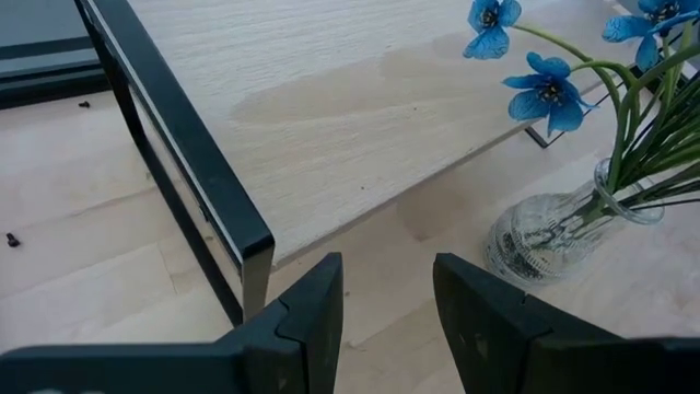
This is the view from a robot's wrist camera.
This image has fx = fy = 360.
- I need to know: is the surface at column 48, row 51 nearer the camera than the surface at column 315, row 291 is?
a. No
b. Yes
- a
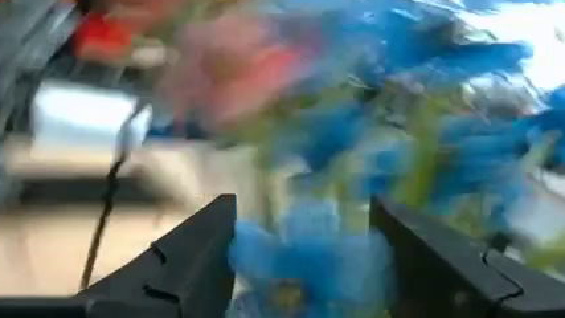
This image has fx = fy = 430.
- I need to know: is the surface at column 132, row 198 nearer the camera than the surface at column 524, row 284 is?
a. No
b. Yes
- a
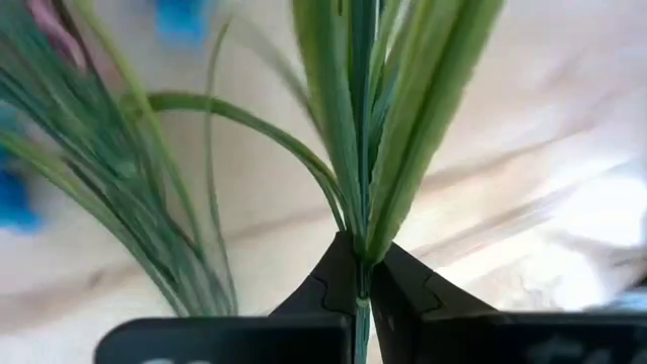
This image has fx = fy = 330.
- I need to know: is the surface at column 480, row 88 nearer the camera than the surface at column 572, row 129 is?
a. Yes
b. No
- a
